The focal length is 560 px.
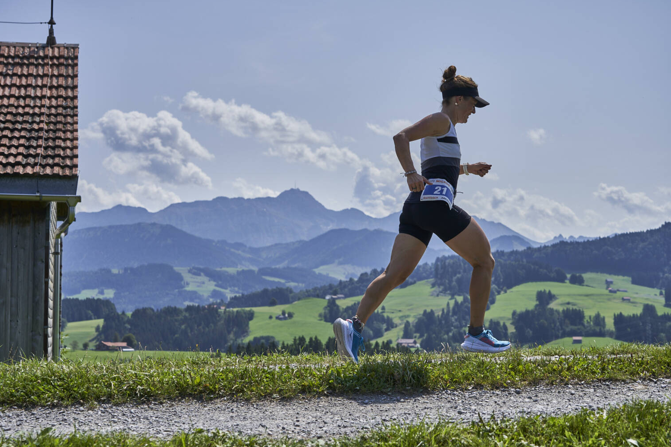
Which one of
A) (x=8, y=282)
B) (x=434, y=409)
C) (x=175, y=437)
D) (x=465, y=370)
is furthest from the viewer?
(x=8, y=282)

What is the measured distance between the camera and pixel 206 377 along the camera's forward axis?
14.7 ft

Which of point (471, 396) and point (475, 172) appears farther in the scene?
point (475, 172)

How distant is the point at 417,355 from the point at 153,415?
2605 millimetres

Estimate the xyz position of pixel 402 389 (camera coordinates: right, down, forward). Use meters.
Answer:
(0.54, 1.34, 4.49)

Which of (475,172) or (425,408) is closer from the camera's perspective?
(425,408)

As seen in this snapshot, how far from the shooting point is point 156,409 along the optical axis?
4.06 metres

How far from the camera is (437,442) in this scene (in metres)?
3.11

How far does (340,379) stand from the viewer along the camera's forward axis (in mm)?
4483

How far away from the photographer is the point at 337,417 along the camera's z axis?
3.79 meters

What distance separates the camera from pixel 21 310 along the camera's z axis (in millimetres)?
9976

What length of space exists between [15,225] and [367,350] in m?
7.65

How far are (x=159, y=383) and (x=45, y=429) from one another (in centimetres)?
115

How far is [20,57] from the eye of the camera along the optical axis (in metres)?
12.0

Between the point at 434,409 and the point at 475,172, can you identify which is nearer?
the point at 434,409

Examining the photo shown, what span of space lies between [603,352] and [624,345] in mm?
731

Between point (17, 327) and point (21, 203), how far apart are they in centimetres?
222

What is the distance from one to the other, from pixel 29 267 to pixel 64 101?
349 cm

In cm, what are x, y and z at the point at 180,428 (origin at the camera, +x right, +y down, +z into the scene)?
(-99, 132, 357)

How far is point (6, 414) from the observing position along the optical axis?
154 inches

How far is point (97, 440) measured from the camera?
121 inches

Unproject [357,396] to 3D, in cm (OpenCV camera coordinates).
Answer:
(17, 134, 430)

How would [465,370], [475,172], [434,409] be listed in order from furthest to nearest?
[475,172] → [465,370] → [434,409]
